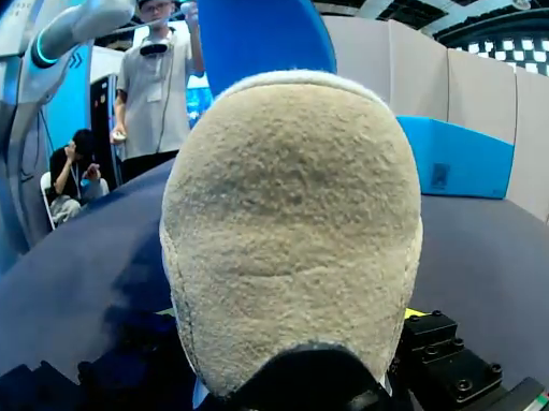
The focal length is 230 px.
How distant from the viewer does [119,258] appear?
0.189 metres

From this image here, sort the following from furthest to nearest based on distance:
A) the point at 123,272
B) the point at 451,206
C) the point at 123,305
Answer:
the point at 451,206, the point at 123,272, the point at 123,305

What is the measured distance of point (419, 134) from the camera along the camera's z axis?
343 millimetres

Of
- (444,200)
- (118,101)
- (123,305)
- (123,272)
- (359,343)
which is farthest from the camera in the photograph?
(118,101)

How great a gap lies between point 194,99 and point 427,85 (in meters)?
2.146

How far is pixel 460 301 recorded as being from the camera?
0.388 feet

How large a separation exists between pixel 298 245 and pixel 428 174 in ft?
1.306

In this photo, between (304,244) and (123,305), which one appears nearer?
(304,244)

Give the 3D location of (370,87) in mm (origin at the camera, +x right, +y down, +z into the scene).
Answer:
(742, -963, 1521)

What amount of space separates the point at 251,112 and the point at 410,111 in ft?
6.764

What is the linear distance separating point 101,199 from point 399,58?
208.8cm

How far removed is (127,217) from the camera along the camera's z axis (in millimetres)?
284

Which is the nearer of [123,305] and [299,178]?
[299,178]

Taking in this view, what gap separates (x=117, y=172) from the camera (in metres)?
2.224

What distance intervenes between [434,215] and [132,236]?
1.312ft

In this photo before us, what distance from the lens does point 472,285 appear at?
0.129 m

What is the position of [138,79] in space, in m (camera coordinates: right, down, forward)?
(-0.668, -0.615, 0.826)

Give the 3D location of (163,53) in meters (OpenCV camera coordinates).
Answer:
(-0.550, -0.748, 0.822)

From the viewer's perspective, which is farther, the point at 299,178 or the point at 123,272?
the point at 123,272

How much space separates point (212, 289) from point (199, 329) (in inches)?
0.61

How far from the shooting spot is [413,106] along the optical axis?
154.9 cm

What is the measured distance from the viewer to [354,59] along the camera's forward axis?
147.4cm

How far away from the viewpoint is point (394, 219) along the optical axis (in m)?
0.054
